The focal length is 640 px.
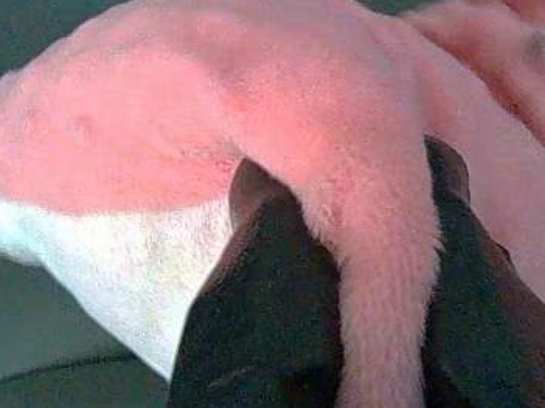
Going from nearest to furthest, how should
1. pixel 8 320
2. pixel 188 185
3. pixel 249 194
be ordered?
pixel 249 194 → pixel 188 185 → pixel 8 320

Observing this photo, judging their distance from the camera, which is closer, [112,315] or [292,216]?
[292,216]

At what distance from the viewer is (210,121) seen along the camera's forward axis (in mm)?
95

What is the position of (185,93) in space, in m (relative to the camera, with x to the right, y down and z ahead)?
(-0.014, -0.018, 0.100)

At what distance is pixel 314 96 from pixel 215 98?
2.0 centimetres

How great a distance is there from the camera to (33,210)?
14.3 cm

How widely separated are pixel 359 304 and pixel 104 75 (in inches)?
3.01

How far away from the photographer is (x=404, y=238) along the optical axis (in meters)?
0.064

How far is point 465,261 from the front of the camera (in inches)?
2.48

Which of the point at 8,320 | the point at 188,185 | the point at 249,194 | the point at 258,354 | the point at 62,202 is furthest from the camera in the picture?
the point at 8,320

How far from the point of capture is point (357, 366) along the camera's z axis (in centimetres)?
6.0

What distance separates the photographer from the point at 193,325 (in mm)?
62

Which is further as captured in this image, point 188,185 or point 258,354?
point 188,185

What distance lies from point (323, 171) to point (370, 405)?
0.082ft

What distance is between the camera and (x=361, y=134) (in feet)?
0.235

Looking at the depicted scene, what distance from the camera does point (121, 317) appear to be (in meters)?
0.141

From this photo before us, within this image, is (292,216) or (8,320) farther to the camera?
(8,320)

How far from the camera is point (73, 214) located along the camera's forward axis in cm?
13.3

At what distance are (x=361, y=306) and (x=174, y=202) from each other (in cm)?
5.8

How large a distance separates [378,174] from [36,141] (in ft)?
0.314

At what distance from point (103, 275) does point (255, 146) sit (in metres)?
0.069

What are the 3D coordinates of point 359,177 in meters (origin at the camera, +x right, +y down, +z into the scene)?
(0.009, -0.003, 0.068)

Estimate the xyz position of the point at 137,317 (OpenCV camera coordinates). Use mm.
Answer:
(-28, 24, 137)
